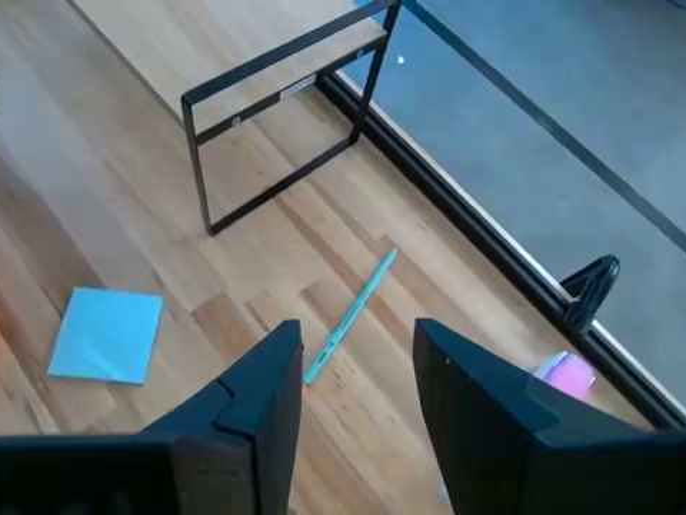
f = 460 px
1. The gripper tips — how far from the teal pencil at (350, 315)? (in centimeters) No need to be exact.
34
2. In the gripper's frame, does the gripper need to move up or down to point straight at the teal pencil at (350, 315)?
down
